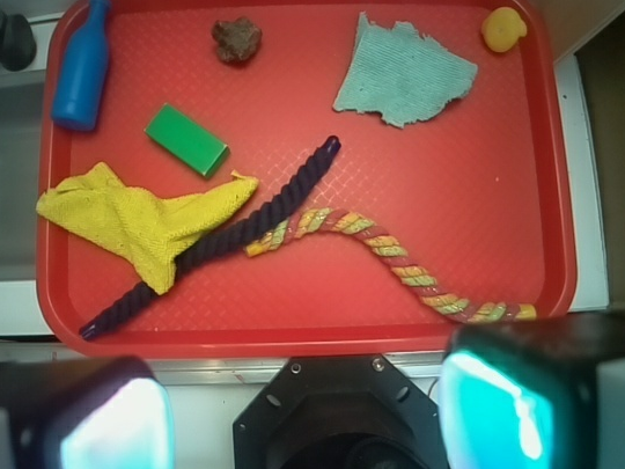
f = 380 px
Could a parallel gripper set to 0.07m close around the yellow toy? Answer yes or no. yes
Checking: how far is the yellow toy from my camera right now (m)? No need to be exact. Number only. 0.31
